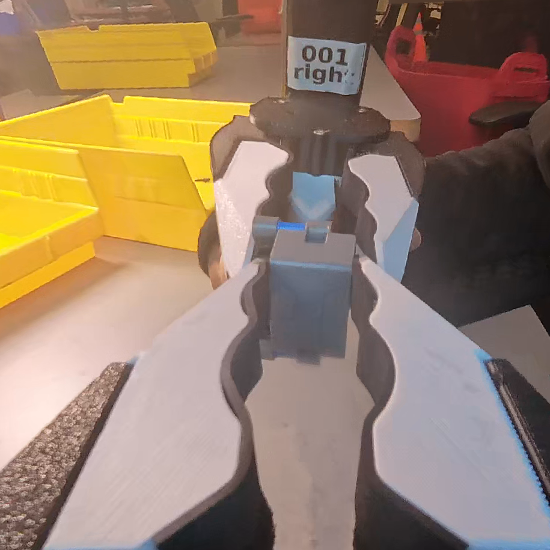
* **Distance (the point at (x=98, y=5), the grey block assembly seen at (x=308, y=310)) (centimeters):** 538.8
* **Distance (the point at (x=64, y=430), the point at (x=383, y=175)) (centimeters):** 17.1
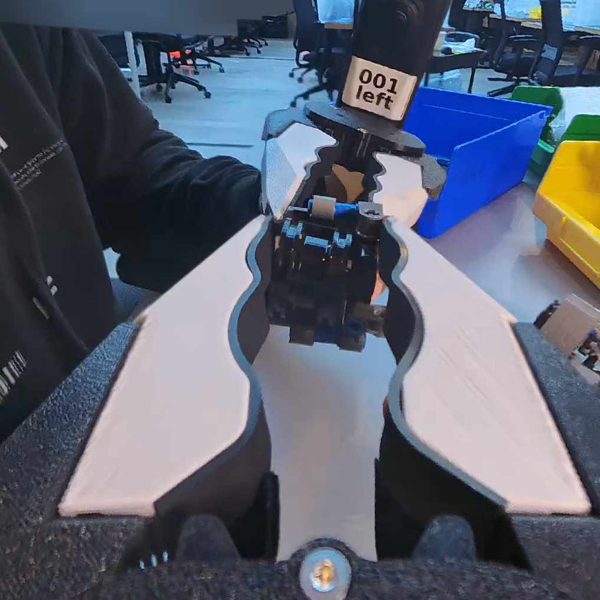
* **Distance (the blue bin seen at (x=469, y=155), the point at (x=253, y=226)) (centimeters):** 39.4
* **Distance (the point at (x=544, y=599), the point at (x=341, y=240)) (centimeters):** 10.3
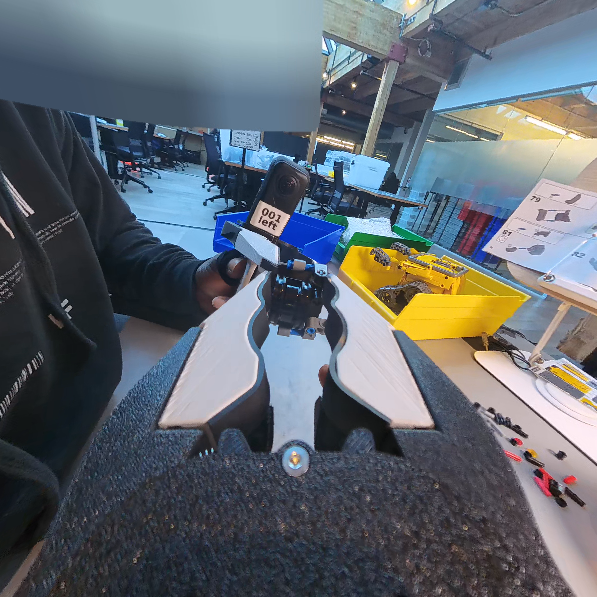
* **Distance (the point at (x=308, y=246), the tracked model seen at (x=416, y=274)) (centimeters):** 21.0
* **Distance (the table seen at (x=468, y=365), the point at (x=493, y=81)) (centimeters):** 582.7
